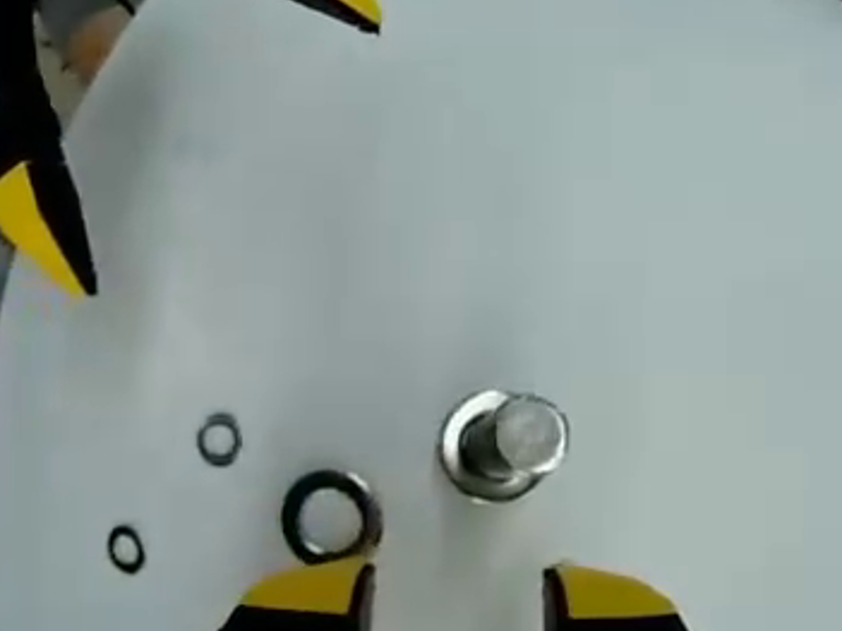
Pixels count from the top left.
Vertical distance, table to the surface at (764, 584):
0.00 metres
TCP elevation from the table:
0.04 metres
